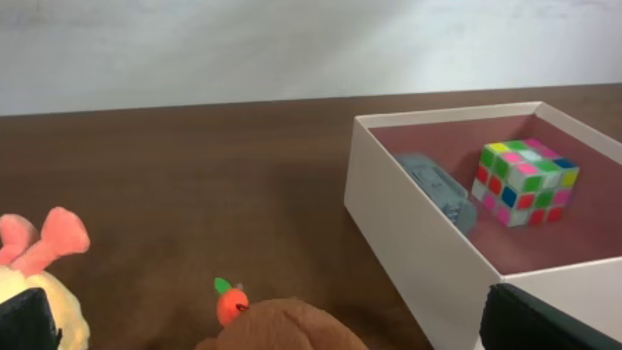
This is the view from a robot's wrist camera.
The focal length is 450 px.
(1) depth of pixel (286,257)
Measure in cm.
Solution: 36.8
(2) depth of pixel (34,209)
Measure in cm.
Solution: 39.4
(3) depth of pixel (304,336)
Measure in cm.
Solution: 19.7
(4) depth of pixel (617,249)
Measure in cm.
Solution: 38.3
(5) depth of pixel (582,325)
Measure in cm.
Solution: 7.8
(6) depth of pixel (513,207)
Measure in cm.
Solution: 40.9
